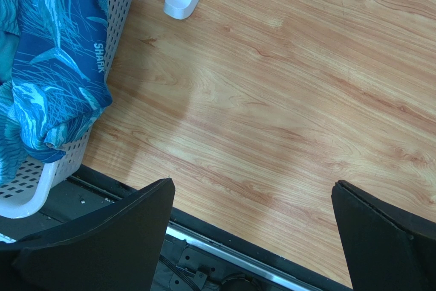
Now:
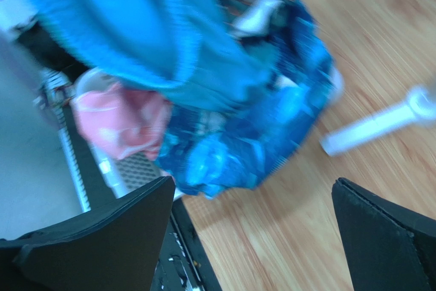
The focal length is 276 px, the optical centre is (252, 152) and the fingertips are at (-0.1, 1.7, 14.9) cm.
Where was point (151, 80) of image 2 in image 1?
out of view
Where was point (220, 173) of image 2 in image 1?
[46, 114]
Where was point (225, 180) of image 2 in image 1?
[55, 116]
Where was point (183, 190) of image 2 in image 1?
[45, 160]
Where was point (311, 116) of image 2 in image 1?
out of view
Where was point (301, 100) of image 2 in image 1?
out of view
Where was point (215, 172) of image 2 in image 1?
[43, 117]
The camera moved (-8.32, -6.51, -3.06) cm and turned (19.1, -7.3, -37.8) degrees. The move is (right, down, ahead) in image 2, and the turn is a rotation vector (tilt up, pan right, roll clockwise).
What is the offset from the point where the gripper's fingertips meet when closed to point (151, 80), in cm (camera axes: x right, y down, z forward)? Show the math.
Same point in image 1: out of view, so can't triangulate
Estimated depth ≈ 22.9 cm
Right of the camera = (x − centre x) × depth / focal length = (151 − 252) × 22.9 / 276 = -8.4 cm
Down from the camera = (y − centre y) × depth / focal length = (80 − 152) × 22.9 / 276 = -6.0 cm
From the fingertips = (right, down, depth) − fingertips = (-8.4, -6.0, 22.9) − (-0.1, 1.7, 14.9) = (-8.3, -7.7, 8.0) cm
Between the fingers? no
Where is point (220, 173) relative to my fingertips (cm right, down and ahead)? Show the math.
Same point in image 1: (46, 114)
Lens distortion: small
Without the rotation = (46, 114) rotated by (-19.1, 7.3, 37.8) degrees = (134, 106)
Parallax in x = 134 − 220 = -86 px
Pixels from centre = 134 − 252 = -118 px
Depth = (focal length × move right − pixels from centre × move ahead) / parallax = (276 × (-8.32) − (-118) × (-3.06)) / (-86) = (-2296.32 − 361.08) / (-86) = -2657.4 / (-86) = 30.9 cm
Right of the camera = (x − centre x) × depth / focal length = (220 − 252) × 30.9 / 276 = -3.6 cm
Down from the camera = (y − centre y) × depth / focal length = (173 − 152) × 30.9 / 276 = 2.4 cm
From the fingertips = (right, down, depth) − fingertips = (-3.6, 2.4, 30.9) − (-0.1, 1.7, 14.9) = (-3.5, 0.7, 16.0) cm
Between the fingers? no
